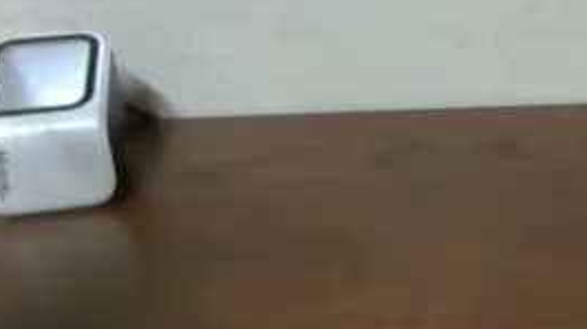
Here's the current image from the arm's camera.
Query: Which is nearest the camera out of the surface at [506, 268] and the surface at [65, 78]?
[1] the surface at [65, 78]
[2] the surface at [506, 268]
Result: [2] the surface at [506, 268]
Query: What distance separates the surface at [471, 144] from the camera?
[1] 0.535 metres
[2] 0.263 metres
Result: [1] 0.535 metres
Query: Say the depth of the surface at [371, 184].
[1] 0.236 metres
[2] 0.499 metres
Result: [2] 0.499 metres
Query: quick check: the surface at [47, 49] or the surface at [91, 266] closer to cam?
[1] the surface at [47, 49]
[2] the surface at [91, 266]
Result: [2] the surface at [91, 266]
